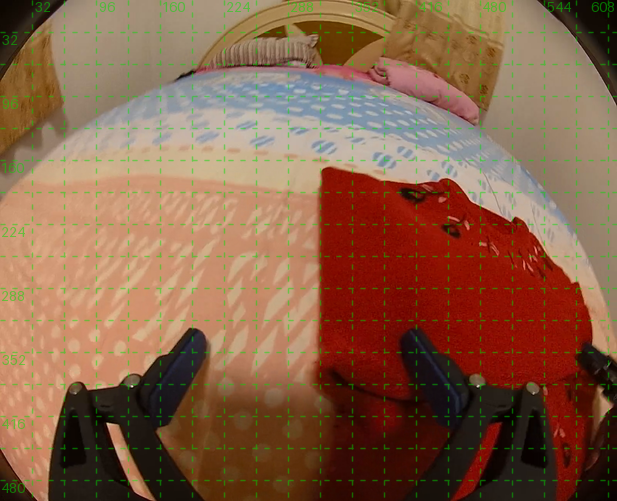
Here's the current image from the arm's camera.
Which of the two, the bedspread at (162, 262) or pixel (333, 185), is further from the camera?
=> pixel (333, 185)
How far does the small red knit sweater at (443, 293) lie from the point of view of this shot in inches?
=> 5 inches
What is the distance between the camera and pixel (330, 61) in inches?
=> 43 inches
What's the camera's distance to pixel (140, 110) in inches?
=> 15 inches
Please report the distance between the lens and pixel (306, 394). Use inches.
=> 4 inches
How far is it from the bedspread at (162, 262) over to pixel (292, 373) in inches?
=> 4 inches
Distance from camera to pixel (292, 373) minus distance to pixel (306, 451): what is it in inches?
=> 1 inch
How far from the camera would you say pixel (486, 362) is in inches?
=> 4 inches
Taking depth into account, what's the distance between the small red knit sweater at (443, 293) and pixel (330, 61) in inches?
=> 64 inches
